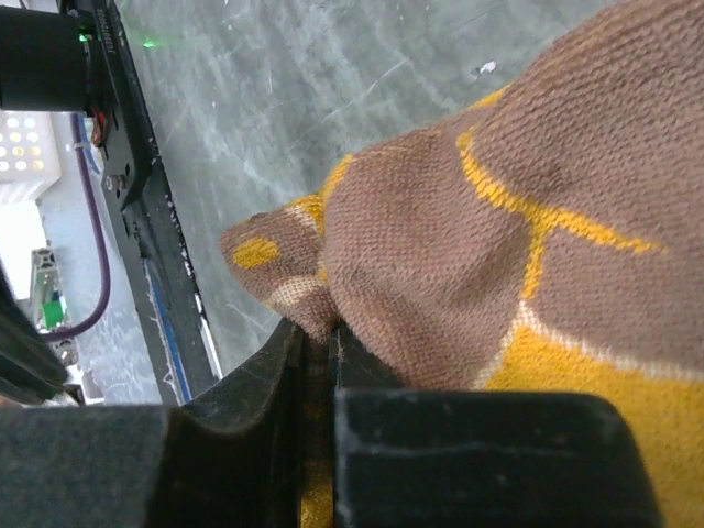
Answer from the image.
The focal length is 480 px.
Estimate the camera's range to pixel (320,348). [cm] 11.5 centimeters
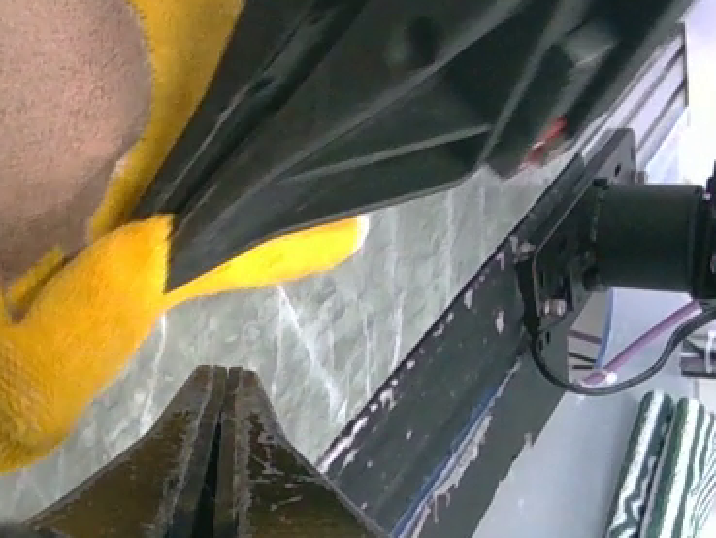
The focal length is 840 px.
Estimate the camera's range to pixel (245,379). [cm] 13.2 centimeters
